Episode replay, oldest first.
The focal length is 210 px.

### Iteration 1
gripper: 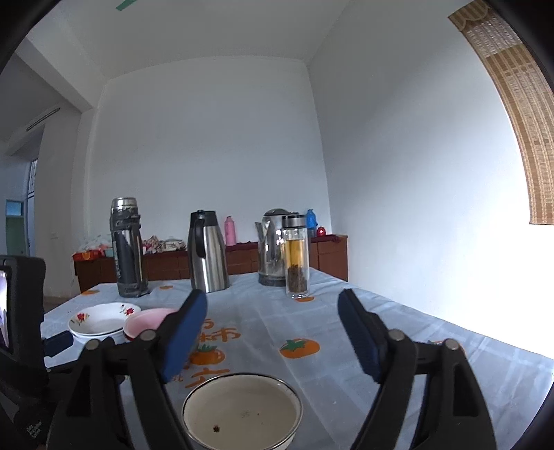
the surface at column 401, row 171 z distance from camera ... 5 ft
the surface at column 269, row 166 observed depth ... 9 ft

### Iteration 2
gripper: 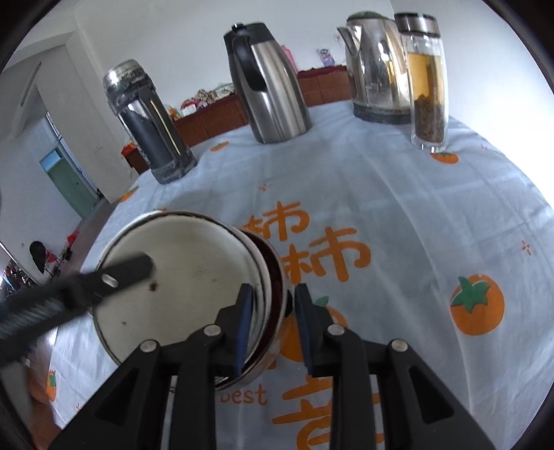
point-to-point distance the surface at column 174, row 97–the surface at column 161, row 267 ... 9 ft
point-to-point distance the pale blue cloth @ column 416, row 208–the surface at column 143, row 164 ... 9 ft

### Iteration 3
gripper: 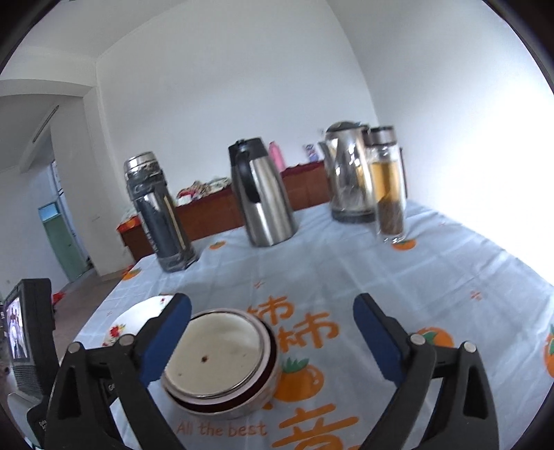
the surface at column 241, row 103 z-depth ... 7 ft
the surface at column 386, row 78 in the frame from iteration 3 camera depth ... 5 ft
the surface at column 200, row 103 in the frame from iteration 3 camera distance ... 7 ft
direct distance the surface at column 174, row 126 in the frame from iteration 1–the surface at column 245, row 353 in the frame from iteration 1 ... 10 ft
